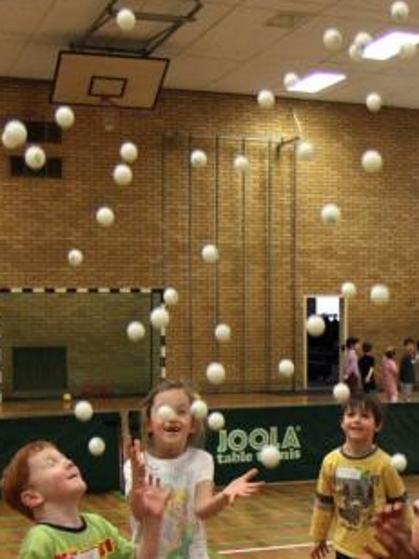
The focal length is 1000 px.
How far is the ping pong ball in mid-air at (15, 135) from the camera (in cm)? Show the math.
Edge pixels: (13, 119), (13, 150)
True span ≈ 10.1 cm
Span in pixels = 150 - 119 = 31 px
Distance from the camera = focal length * true span / span in pixels = 1000 * 10.1 / 31 = 325.8 cm
